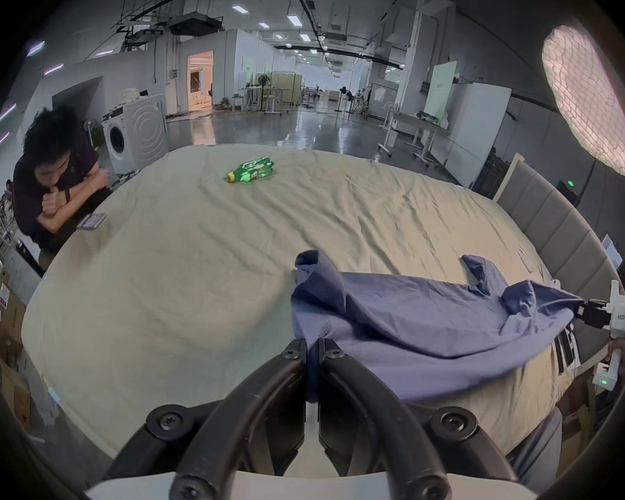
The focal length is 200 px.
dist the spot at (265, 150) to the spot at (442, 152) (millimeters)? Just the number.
3700
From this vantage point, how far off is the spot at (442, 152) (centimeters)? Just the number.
294.2
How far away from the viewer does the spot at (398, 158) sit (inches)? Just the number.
109.5
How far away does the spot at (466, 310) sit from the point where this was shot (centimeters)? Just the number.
31.4
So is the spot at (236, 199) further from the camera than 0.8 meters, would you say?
no
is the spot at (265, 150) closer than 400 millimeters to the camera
no
